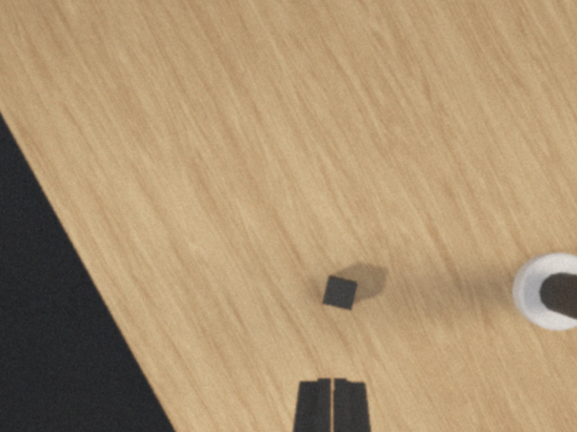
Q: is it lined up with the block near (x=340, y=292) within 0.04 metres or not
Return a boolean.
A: False
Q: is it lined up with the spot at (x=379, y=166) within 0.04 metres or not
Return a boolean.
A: False
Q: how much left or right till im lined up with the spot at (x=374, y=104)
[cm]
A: It comes to 4.8 centimetres to the right.
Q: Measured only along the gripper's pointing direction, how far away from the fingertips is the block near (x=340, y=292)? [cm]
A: Approximately 26.8 centimetres.
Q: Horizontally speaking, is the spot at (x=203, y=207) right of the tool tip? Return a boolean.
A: False
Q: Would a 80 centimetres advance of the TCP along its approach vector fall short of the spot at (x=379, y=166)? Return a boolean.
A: False
